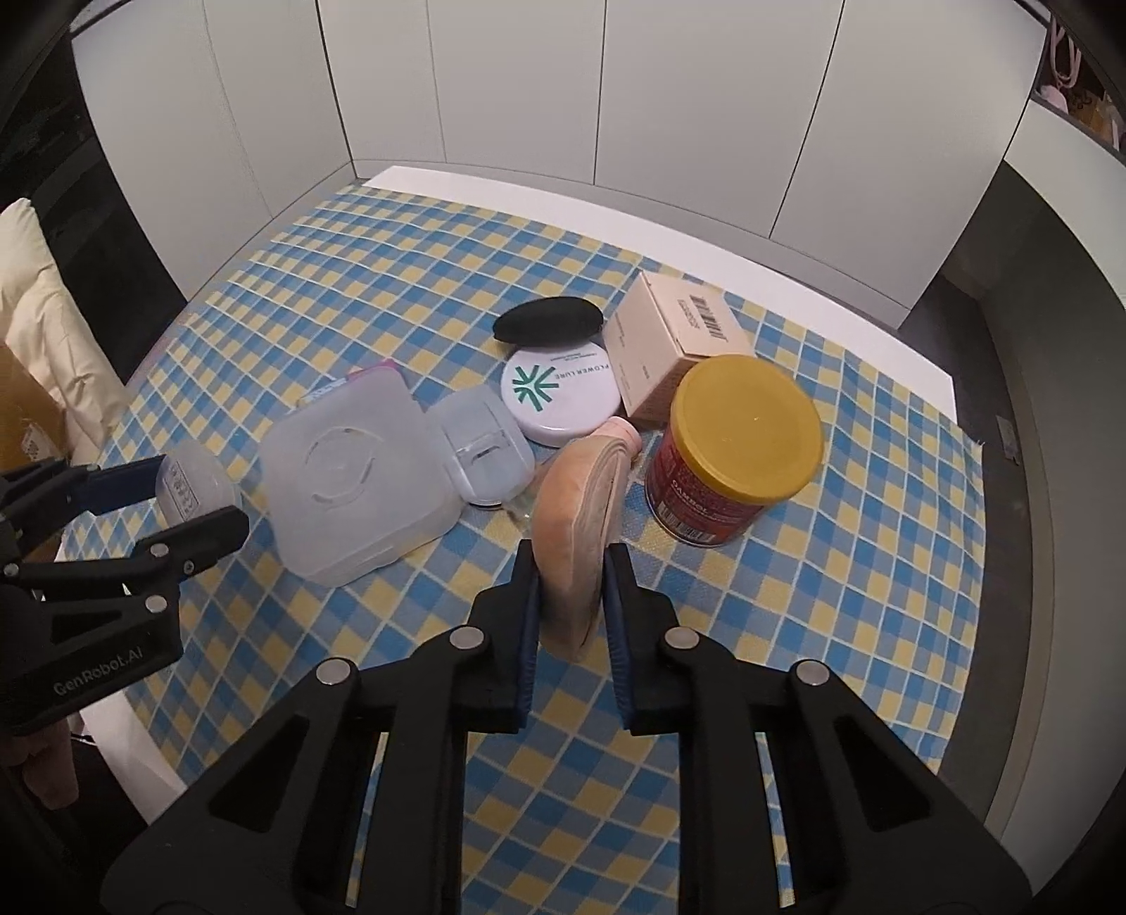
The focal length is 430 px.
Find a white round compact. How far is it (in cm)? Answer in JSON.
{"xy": [561, 395], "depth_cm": 19.3}
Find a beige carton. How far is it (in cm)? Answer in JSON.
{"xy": [666, 325], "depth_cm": 16.5}
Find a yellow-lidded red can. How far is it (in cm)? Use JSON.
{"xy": [740, 446], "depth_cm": 13.1}
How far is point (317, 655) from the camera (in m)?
0.148
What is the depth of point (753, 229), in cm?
90.4
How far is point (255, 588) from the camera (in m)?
0.159
